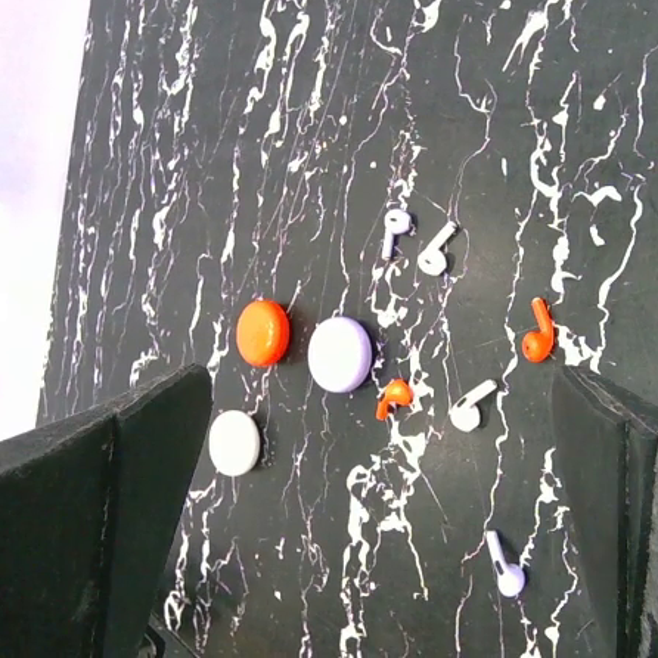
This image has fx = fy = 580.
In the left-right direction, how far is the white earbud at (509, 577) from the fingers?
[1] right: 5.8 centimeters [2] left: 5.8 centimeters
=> 1
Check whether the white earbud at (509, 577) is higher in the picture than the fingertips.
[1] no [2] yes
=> 1
